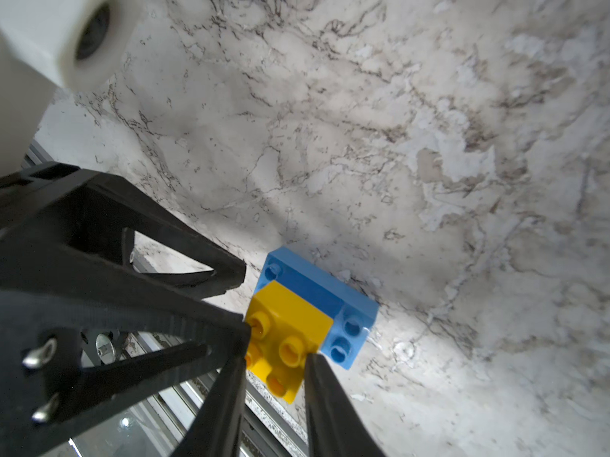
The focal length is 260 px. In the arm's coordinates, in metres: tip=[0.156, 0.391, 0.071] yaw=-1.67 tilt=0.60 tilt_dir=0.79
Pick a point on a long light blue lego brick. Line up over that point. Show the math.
Long light blue lego brick: pixel (351, 310)
Spot straight below the gripper: (276, 364)
Offset right in the picture: about 0.020 m
Offset up in the picture: about 0.011 m
Picture right, in the arm's axes = (cos(yaw), sin(yaw)) = (cos(-1.67), sin(-1.67)) = (-0.099, -0.995)
Picture up, in the arm's axes = (-sin(yaw), cos(yaw)) = (0.995, -0.099)
Move = offset right * picture right + offset up * picture up = 0.020 * (-0.099, -0.995) + 0.011 * (0.995, -0.099) = (0.009, -0.021) m
Target = tip + move = (0.156, 0.391) + (0.009, -0.021) = (0.165, 0.370) m
Distance to move = sqrt(0.009^2 + (-0.021)^2) = 0.023 m
Lined up to begin with (within 0.02 m)? 0.023 >= 0.02, so no
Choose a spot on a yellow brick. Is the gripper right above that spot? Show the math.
Yellow brick: pixel (290, 327)
Spot straight below the gripper: (276, 364)
Offset right in the picture: about 0.005 m
Offset up in the picture: about 0.015 m
Picture right, in the arm's axes = (cos(yaw), sin(yaw)) = (cos(-1.67), sin(-1.67)) = (-0.099, -0.995)
Picture up, in the arm's axes = (-sin(yaw), cos(yaw)) = (0.995, -0.099)
Move = offset right * picture right + offset up * picture up = 0.005 * (-0.099, -0.995) + 0.015 * (0.995, -0.099) = (0.014, -0.006) m
Target = tip + move = (0.156, 0.391) + (0.014, -0.006) = (0.170, 0.385) m
Distance to move = sqrt(0.014^2 + (-0.006)^2) = 0.015 m
Lined up (within 0.02 m)? 0.015 < 0.02, so yes
